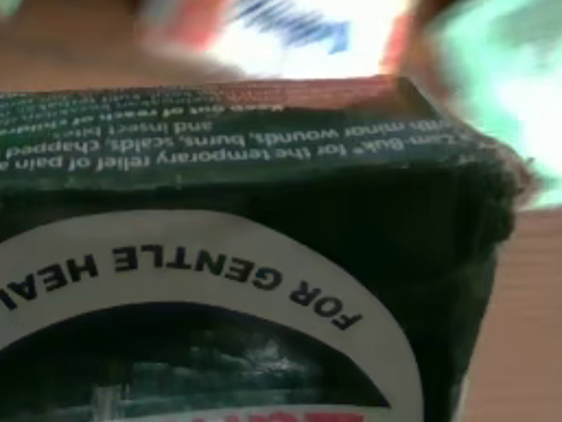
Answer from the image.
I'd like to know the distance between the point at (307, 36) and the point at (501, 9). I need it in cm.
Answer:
~5.6 cm
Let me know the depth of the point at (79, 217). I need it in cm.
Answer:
~5.6 cm
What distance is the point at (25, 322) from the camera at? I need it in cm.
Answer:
~5.8 cm
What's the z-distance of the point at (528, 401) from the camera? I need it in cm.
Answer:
~25.8 cm
